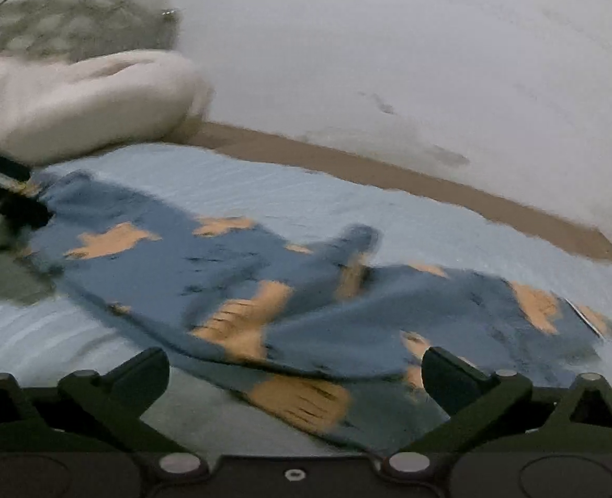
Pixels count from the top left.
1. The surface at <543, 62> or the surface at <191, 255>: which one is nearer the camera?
surface at <191, 255>
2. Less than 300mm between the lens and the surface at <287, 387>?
Yes.
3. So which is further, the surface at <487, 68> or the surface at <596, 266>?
surface at <487, 68>
